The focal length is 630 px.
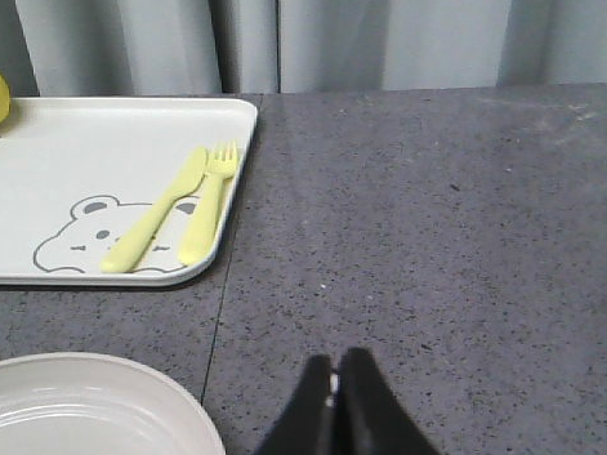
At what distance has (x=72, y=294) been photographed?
418mm

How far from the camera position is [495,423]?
1.047ft

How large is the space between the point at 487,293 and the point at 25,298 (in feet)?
0.968

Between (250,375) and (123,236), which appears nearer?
(250,375)

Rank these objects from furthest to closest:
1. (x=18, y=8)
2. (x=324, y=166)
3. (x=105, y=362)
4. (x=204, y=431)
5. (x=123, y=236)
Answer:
(x=18, y=8) → (x=324, y=166) → (x=123, y=236) → (x=105, y=362) → (x=204, y=431)

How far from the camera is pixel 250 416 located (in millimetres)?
333

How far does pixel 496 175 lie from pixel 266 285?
0.220 metres

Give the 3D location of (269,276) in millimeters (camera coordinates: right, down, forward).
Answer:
(-22, 32, 421)

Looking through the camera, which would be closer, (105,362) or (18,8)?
(105,362)

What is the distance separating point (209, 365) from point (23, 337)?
117 millimetres

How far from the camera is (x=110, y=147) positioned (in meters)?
0.570

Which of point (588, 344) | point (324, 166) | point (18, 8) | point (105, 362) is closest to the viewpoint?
point (105, 362)

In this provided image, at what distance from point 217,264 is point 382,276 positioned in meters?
0.112

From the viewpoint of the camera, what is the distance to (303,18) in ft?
2.040

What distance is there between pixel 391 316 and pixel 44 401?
196 millimetres

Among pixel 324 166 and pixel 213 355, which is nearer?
pixel 213 355

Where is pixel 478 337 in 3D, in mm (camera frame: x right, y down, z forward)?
(103, 64, 367)

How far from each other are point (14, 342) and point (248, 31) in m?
0.377

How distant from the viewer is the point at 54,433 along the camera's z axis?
0.327m

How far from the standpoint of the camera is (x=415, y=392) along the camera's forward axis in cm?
33.8

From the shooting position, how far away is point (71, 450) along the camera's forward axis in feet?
1.048

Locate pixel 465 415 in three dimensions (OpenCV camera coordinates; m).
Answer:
(0.083, 0.097, 0.324)

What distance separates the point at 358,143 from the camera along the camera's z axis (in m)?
0.567
